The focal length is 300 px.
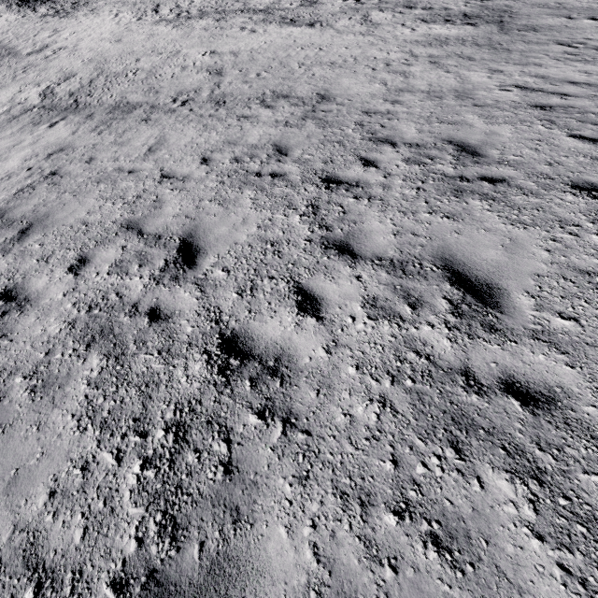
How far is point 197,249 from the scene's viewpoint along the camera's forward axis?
4.90 m

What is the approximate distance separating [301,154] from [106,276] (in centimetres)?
494

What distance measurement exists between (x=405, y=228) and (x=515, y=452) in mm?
3177

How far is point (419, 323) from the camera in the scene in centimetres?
329

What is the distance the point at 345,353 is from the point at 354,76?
12126mm

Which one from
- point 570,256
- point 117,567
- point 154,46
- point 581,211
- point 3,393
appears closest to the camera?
point 117,567

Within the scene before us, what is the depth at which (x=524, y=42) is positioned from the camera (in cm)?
1138

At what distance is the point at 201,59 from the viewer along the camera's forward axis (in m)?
16.3

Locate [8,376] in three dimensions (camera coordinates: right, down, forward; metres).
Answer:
(-3.38, 0.90, 3.49)

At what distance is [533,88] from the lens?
820cm

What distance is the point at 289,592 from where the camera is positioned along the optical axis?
74.5 inches

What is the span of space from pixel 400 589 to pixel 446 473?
0.80 metres

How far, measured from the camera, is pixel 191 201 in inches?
242

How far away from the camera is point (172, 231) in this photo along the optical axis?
17.8 feet

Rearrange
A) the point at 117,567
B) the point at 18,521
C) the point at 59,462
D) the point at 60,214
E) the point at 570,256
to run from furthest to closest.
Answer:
the point at 60,214, the point at 570,256, the point at 59,462, the point at 18,521, the point at 117,567

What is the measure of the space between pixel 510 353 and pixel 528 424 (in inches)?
27.6

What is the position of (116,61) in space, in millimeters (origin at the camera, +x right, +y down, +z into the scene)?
(-11589, -15086, 18969)

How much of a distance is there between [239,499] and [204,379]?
3.97ft

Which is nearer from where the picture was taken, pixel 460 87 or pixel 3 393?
pixel 3 393

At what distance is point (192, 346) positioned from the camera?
3.49m

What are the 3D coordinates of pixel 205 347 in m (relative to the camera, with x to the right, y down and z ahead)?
(-1.08, 0.56, 3.45)

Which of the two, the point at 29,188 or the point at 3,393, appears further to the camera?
the point at 29,188

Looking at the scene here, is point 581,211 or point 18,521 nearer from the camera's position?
point 18,521
